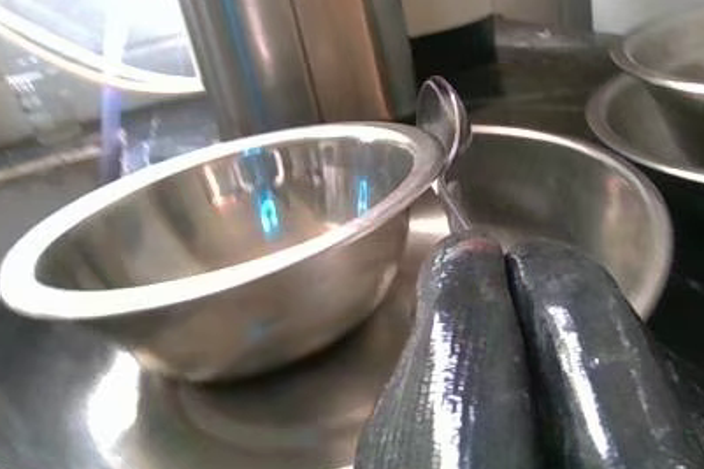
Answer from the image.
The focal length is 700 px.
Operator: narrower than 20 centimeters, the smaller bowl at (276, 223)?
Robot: yep
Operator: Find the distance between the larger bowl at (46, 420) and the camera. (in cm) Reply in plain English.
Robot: Maybe 16.6 centimeters.
